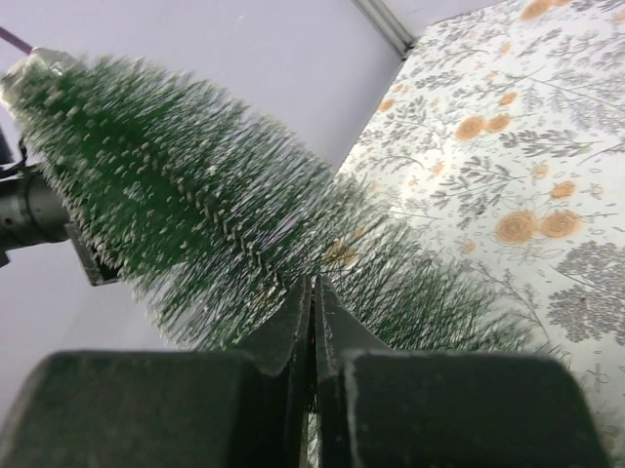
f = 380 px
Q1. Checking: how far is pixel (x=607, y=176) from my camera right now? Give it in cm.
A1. About 34.6 cm.

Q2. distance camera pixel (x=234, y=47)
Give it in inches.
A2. About 25.8 in.

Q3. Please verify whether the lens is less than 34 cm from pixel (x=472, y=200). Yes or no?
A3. No.

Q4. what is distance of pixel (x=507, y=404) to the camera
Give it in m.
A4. About 0.031 m.

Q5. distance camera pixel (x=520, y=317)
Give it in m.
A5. About 0.342 m.

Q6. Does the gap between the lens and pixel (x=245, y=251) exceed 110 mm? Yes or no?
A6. Yes.

